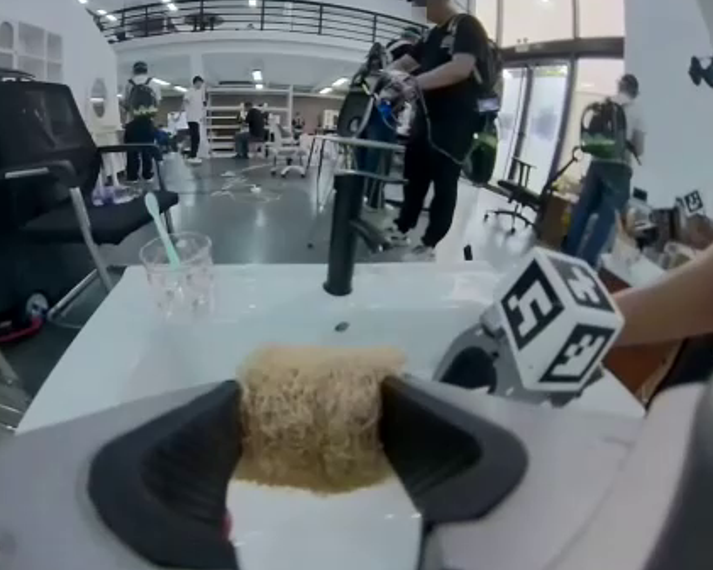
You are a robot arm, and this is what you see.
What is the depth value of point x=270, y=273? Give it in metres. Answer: 0.389 m
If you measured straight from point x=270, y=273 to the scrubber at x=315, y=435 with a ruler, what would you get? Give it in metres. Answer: 0.334 m
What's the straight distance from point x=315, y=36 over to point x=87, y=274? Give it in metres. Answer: 5.949 m
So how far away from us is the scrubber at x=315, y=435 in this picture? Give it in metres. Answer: 0.088 m
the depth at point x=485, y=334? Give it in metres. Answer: 0.258 m
